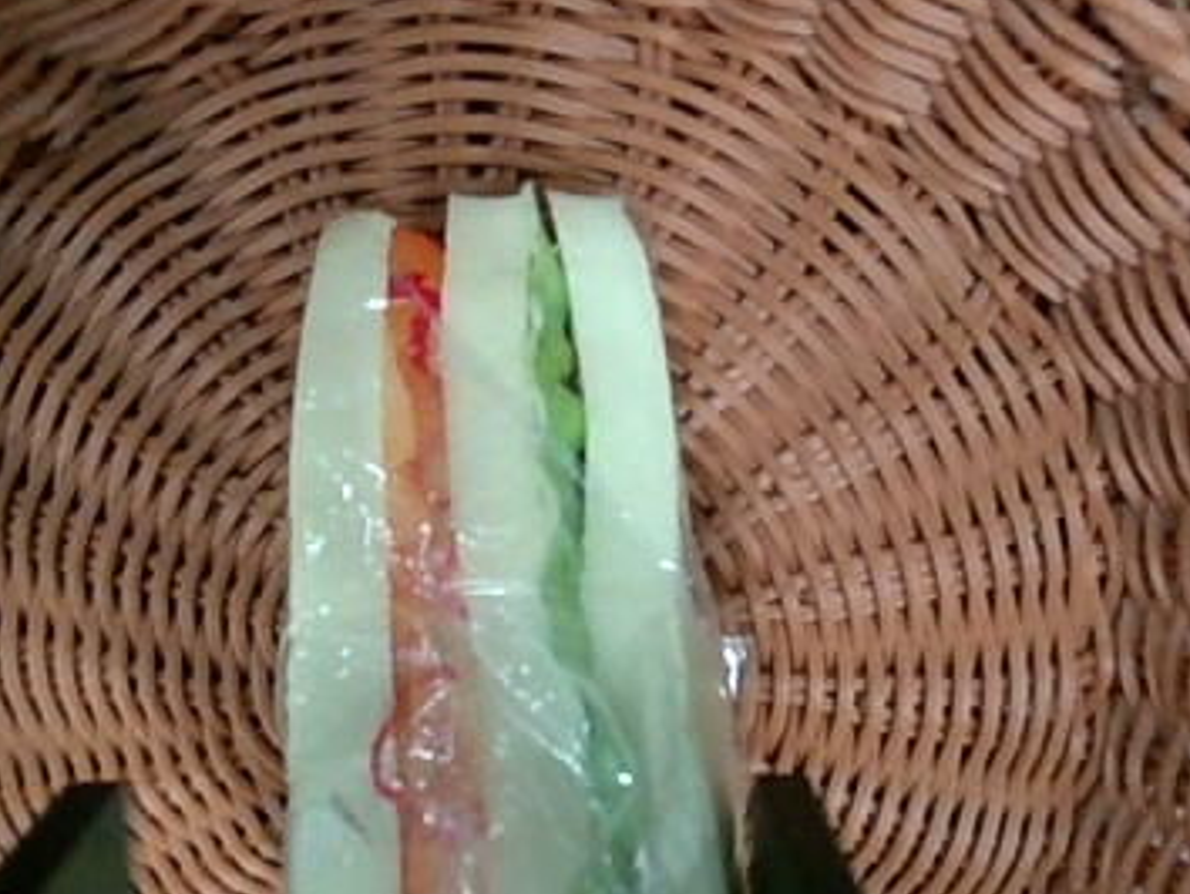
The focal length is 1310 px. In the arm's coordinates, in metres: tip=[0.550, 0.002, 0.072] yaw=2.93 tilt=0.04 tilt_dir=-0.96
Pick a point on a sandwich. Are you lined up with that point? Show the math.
Sandwich: at (495, 687)
Spot straight below the gripper: (524, 817)
Gap right in the picture ≈ -0.001 m
Gap up in the picture ≈ 0.023 m
Picture right, in the arm's axes = (cos(yaw), sin(yaw)) = (cos(2.93), sin(2.93)) = (-0.978, 0.210)
Picture up, in the arm's axes = (-sin(yaw), cos(yaw)) = (-0.210, -0.978)
Move = gap right × picture right + gap up × picture up = -0.001 × (-0.978, 0.210) + 0.023 × (-0.210, -0.978) = (-0.004, -0.023) m
New position = tip + move = (0.550, 0.002) + (-0.004, -0.023) = (0.546, -0.021) m
Distance to move = √((-0.004)² + (-0.023)²) = 0.023 m
Lined up (within 0.02 m)? 0.023 ≥ 0.02, so no
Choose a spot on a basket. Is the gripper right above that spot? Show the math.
Basket: at (1050, 250)
Spot straight below the gripper: (524, 817)
Gap right in the picture ≈ 0.076 m
Gap up in the picture ≈ 0.070 m
Picture right, in the arm's axes = (cos(yaw), sin(yaw)) = (cos(2.93), sin(2.93)) = (-0.978, 0.210)
Picture up, in the arm's axes = (-sin(yaw), cos(yaw)) = (-0.210, -0.978)
Move = gap right × picture right + gap up × picture up = 0.076 × (-0.978, 0.210) + 0.070 × (-0.210, -0.978) = (-0.089, -0.053) m
New position = tip + move = (0.550, 0.002) + (-0.089, -0.053) = (0.461, -0.051) m
Distance to move = √((-0.089)² + (-0.053)²) = 0.104 m
Lined up (within 0.02 m)? 0.104 ≥ 0.02, so no
